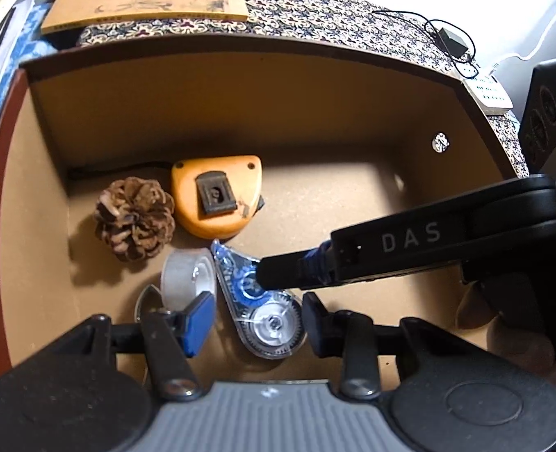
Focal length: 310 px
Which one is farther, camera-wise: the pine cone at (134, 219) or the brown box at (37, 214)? the pine cone
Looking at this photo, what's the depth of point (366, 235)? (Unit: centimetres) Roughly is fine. approx. 10 cm
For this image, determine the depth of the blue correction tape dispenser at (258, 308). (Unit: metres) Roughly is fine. approx. 0.19 m
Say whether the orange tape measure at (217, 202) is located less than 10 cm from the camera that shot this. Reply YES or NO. NO
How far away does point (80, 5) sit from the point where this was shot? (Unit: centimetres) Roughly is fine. approx. 23 cm
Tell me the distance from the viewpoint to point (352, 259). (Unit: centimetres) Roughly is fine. approx. 10 cm
